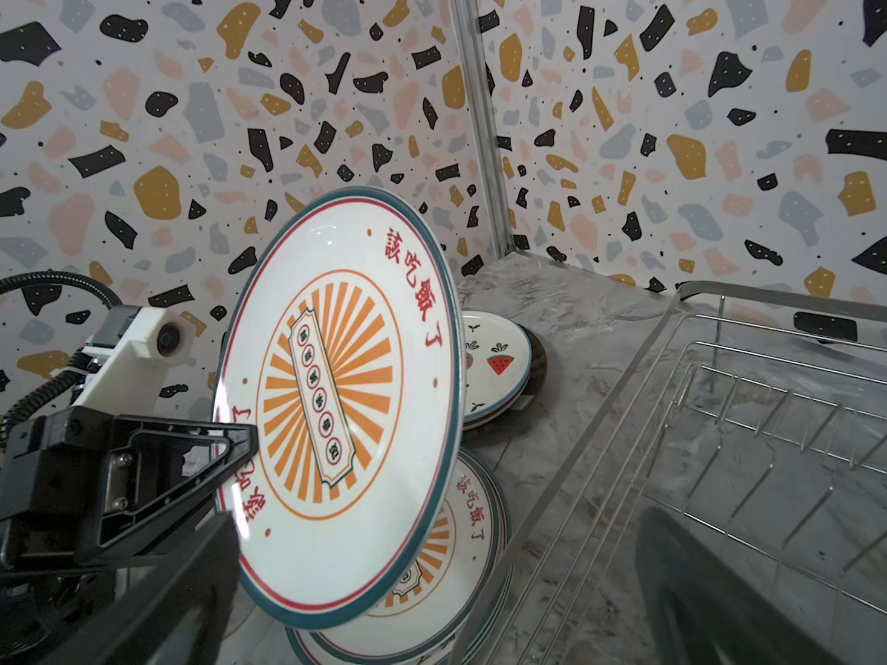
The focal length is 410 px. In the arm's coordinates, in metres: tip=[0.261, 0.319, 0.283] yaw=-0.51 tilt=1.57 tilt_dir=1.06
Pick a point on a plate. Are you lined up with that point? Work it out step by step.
Plate: pixel (341, 364)
Spot straight below the gripper: below the picture
Gap right in the picture ≈ -0.049 m
Gap up in the picture ≈ 0.101 m
Picture right, in the arm's axes = (cos(yaw), sin(yaw)) = (cos(-0.51), sin(-0.51)) = (0.873, -0.488)
Picture up, in the arm's axes = (-sin(yaw), cos(yaw)) = (0.488, 0.873)
Move = gap right × picture right + gap up × picture up = -0.049 × (0.873, -0.488) + 0.101 × (0.488, 0.873) = (0.007, 0.112) m
New position = tip + move = (0.261, 0.319) + (0.007, 0.112) = (0.268, 0.431) m
Length of the move = √(0.007² + 0.112²) = 0.112 m
Lined up (within 0.02 m)? 0.112 ≥ 0.02, so no
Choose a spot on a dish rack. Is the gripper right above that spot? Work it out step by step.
Dish rack: pixel (829, 451)
Spot straight below the gripper: below the picture
Gap right in the picture ≈ 0.297 m
Gap up in the picture ≈ 0.198 m
Picture right, in the arm's axes = (cos(yaw), sin(yaw)) = (cos(-0.51), sin(-0.51)) = (0.873, -0.488)
Picture up, in the arm's axes = (-sin(yaw), cos(yaw)) = (0.488, 0.873)
Move = gap right × picture right + gap up × picture up = 0.297 × (0.873, -0.488) + 0.198 × (0.488, 0.873) = (0.356, 0.028) m
New position = tip + move = (0.261, 0.319) + (0.356, 0.028) = (0.617, 0.347) m
Length of the move = √(0.356² + 0.028²) = 0.357 m
Lined up (within 0.02 m)? 0.357 ≥ 0.02, so no
